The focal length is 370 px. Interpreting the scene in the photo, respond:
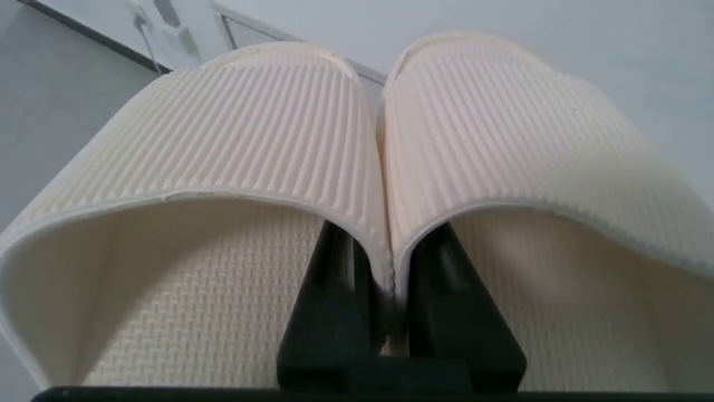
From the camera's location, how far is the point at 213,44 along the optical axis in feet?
2.483

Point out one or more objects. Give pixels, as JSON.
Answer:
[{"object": "slippers", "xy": [268, 145]}]
